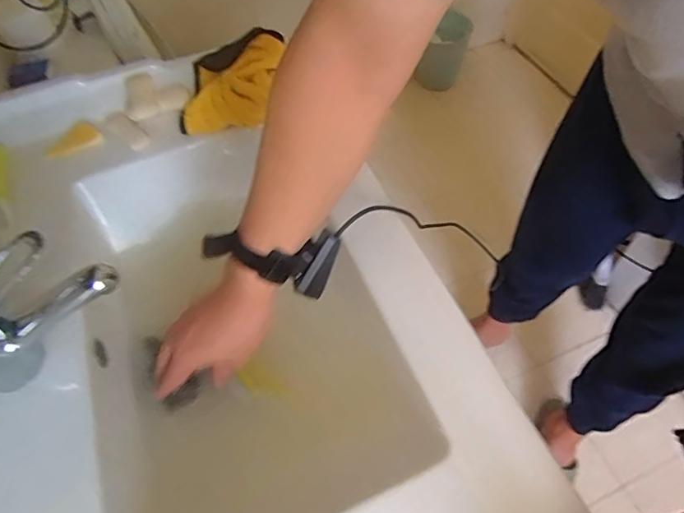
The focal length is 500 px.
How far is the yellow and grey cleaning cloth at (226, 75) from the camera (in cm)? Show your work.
Endpoints: (255, 27), (254, 128)
Actual span ≈ 13.9 cm
Span in pixels = √((255 - 254)² + (128 - 27)²) = 101 px
Depth = focal length × actual span / span in pixels = 500 × 13.9 / 101 = 68.8 cm
